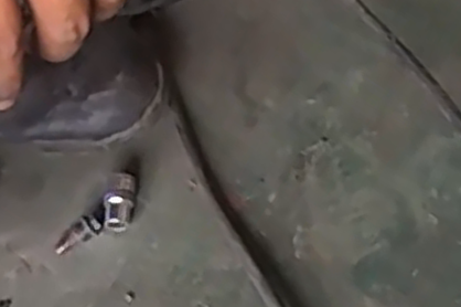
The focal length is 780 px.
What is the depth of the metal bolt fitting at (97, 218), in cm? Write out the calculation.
Edge pixels: (130, 173), (60, 255)
True size ≈ 7.9 cm
Size in pixels = √((130 - 60)² + (255 - 173)²) = 108 px
Distance from the camera = focal length · true size / size in pixels = 780 · 7.9 / 108 = 57.1 cm
